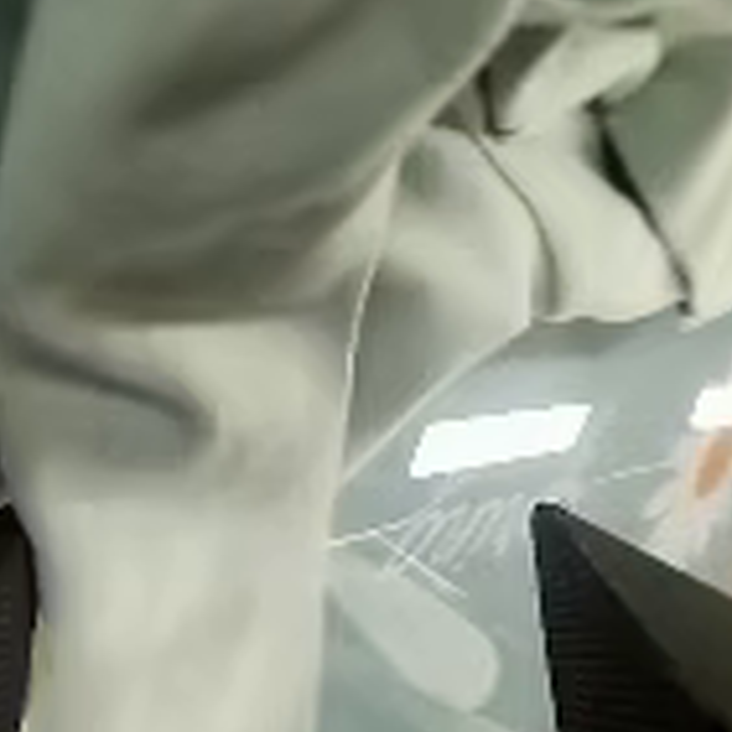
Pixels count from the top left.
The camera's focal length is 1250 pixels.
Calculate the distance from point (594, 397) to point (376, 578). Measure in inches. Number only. 3.1
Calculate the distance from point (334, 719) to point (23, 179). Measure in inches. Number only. 6.5
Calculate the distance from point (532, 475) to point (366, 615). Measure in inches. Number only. 2.3
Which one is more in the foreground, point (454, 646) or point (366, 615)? point (366, 615)
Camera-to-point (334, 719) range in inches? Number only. 10.7
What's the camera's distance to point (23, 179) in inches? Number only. 5.7
